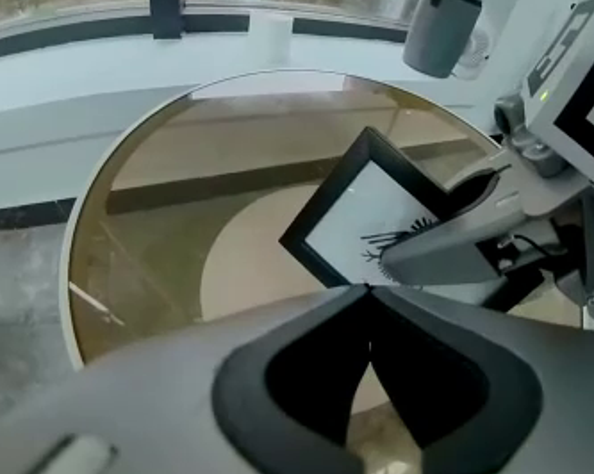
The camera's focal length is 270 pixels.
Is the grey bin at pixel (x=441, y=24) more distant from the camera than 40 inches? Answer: no
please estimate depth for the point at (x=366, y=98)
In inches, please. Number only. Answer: 18.2
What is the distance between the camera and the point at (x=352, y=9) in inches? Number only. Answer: 29.5
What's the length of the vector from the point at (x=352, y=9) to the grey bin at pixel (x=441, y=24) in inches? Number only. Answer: 15.9
